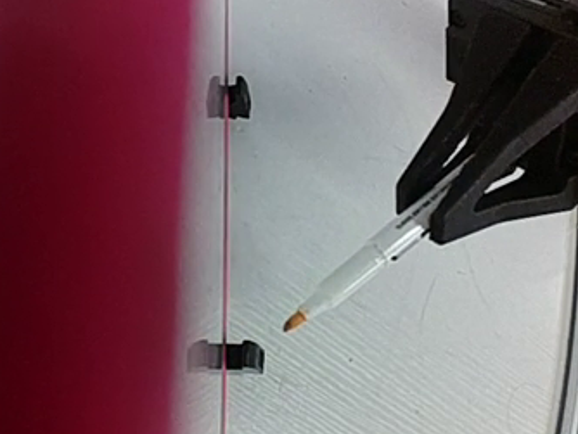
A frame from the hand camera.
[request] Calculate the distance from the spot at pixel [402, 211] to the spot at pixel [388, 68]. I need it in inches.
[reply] 12.9 inches.
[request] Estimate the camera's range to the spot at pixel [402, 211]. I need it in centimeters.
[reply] 18.5 centimeters.
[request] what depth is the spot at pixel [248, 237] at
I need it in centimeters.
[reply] 34.2 centimeters.
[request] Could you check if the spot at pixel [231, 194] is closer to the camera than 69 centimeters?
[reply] Yes.
